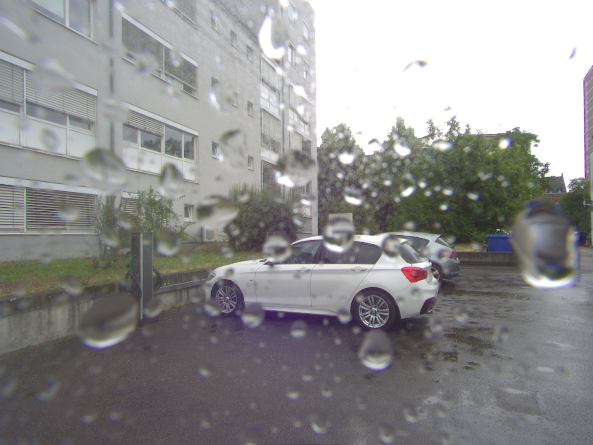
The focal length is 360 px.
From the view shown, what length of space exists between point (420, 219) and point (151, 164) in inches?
636

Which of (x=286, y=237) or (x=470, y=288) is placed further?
(x=286, y=237)

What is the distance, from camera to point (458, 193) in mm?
22406

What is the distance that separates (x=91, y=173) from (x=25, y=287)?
286 inches

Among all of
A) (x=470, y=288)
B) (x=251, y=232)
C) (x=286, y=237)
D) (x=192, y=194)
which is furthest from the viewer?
(x=192, y=194)

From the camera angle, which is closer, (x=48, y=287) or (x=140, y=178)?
(x=48, y=287)

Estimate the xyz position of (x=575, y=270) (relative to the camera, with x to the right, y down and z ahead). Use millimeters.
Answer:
(9947, 1631, 12588)

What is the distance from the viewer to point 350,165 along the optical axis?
129ft

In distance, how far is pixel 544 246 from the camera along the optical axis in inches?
666

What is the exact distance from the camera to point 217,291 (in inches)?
259

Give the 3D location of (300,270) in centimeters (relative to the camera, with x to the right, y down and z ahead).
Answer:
(8, 75, 595)

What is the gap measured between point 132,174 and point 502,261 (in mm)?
14245

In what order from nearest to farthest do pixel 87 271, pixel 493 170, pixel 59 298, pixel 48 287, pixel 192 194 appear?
pixel 59 298 < pixel 48 287 < pixel 87 271 < pixel 192 194 < pixel 493 170

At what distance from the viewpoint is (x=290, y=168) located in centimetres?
2655

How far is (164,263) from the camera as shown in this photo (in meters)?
9.11

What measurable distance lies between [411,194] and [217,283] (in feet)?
66.6

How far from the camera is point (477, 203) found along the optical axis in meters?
21.7

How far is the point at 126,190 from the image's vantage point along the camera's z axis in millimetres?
13083

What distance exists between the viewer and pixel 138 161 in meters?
13.8

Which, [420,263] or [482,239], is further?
[482,239]

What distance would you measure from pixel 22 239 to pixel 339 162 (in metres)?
33.9

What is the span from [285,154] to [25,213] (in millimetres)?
17500

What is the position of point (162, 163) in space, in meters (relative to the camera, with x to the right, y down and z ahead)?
(-5.39, -2.28, 14.92)
